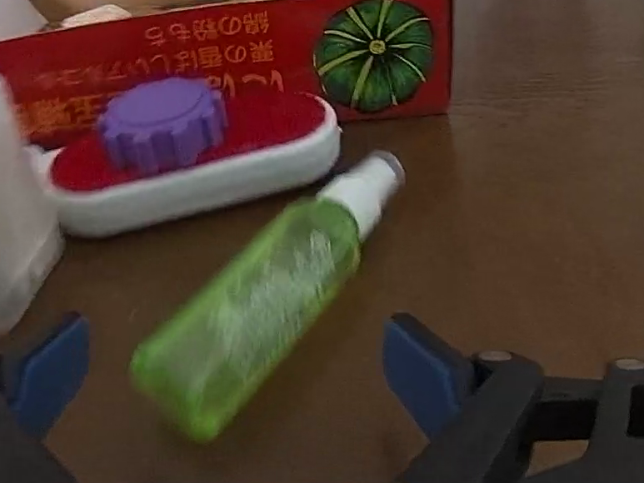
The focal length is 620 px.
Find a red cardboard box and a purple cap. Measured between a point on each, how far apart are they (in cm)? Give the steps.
Red cardboard box: pixel (371, 47), depth ~ 28.1 cm
Purple cap: pixel (159, 126), depth ~ 24.3 cm
Offset across the image ~ 10.1 cm
Depth offset = 28.1 - 24.3 = 3.8 cm
Straight-line distance = sqrt(offset across the image**2 + depth offset**2) = sqrt(10.1**2 + 3.8**2) = 10.8 cm
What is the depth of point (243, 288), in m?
0.18
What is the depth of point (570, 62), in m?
0.33
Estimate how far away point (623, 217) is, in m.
0.21
